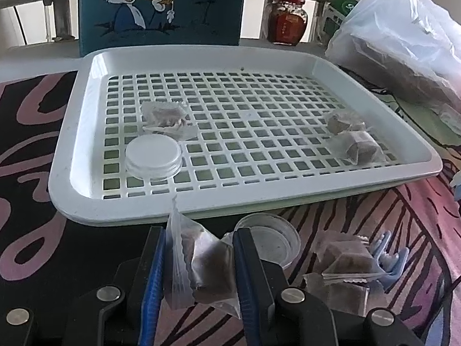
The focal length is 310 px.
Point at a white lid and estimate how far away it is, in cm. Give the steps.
Position in the image: (152, 154)
Endpoints: (125, 156), (181, 156)
Size in the image = 181 - 125 = 56 px
Actual size ≈ 3.8 cm
Depth = focal length × actual size / size in the image = 310 × 3.8 / 56 = 21.0 cm
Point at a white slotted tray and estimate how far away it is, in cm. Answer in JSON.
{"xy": [260, 152], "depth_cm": 23.5}
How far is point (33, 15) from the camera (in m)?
0.63
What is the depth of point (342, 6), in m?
0.50
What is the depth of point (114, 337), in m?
0.07
